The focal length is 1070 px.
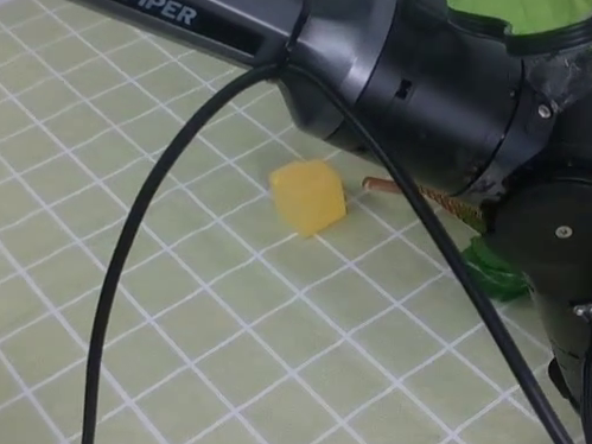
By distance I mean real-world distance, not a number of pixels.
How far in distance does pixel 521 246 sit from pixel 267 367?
28.6 centimetres

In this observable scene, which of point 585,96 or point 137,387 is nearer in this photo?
point 585,96

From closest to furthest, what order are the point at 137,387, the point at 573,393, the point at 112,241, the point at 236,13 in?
the point at 236,13 < the point at 573,393 < the point at 137,387 < the point at 112,241

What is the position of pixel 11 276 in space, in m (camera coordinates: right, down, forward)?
(-0.182, 0.035, 0.728)

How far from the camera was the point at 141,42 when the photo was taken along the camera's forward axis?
92.0cm

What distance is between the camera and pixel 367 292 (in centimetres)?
66.5

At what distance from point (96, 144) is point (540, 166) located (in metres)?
0.520

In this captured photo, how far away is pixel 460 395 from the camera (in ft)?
1.953

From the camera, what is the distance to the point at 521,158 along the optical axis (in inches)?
13.98

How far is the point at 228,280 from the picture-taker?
0.692 m

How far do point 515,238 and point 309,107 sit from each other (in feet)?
0.284

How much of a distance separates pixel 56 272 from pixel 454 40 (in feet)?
1.423

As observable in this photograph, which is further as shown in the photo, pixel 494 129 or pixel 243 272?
pixel 243 272

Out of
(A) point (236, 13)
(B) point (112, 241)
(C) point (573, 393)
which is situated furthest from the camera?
(B) point (112, 241)

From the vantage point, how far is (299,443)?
59.0 cm

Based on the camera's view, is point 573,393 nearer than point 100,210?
Yes

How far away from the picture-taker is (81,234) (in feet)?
2.455

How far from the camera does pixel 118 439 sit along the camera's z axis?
2.010ft

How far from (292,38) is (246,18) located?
0.016 meters

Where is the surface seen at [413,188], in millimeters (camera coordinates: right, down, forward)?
(39, -11, 358)

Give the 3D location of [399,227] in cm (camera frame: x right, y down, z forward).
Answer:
(6.7, 0.4, 70.3)

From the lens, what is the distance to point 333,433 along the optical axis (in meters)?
0.590

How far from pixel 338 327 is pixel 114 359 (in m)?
0.134
